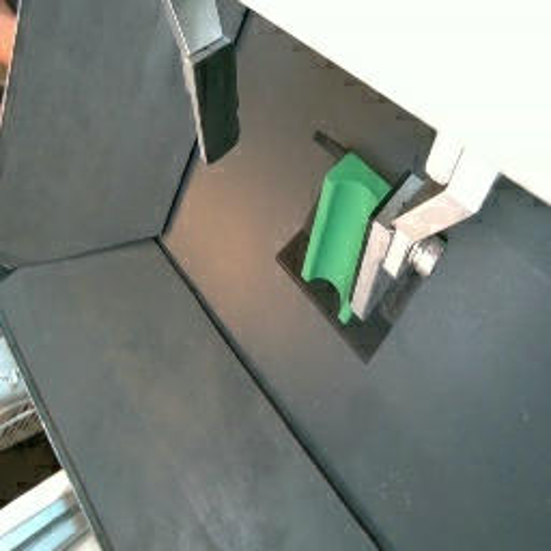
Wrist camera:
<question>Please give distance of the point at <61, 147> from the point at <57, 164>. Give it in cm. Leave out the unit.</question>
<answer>1.9</answer>
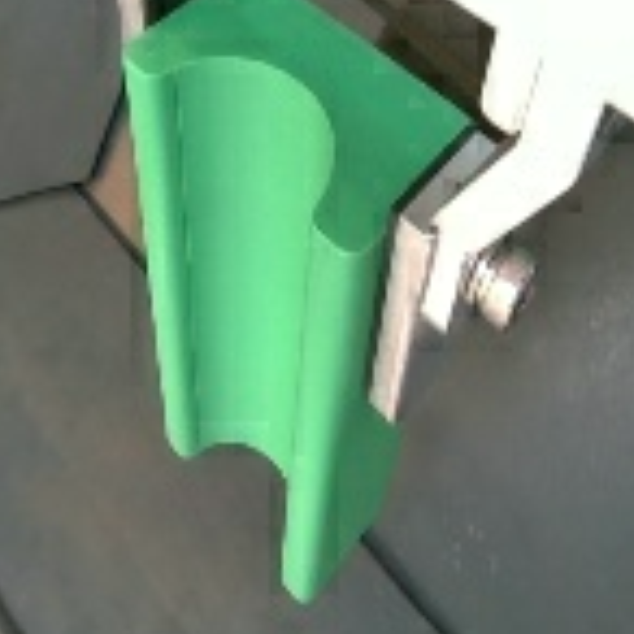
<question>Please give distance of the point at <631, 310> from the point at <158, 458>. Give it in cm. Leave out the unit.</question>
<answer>31.2</answer>
